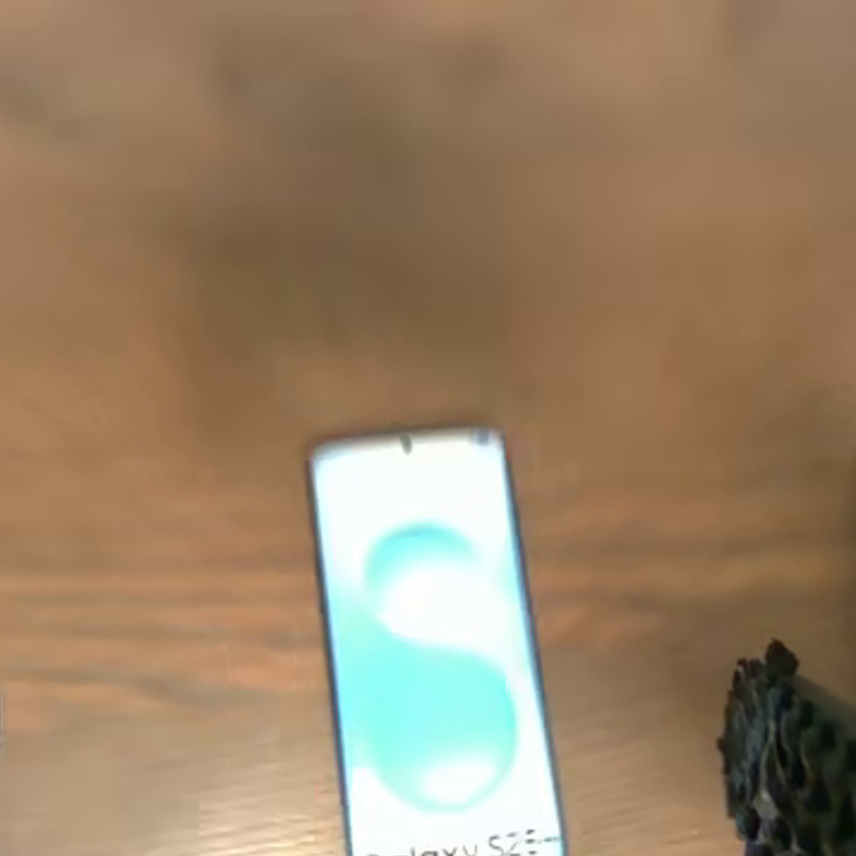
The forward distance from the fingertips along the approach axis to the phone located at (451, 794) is 110 mm.
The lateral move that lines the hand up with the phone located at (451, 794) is 32 mm to the right.
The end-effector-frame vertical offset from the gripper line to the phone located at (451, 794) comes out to 152 mm down.
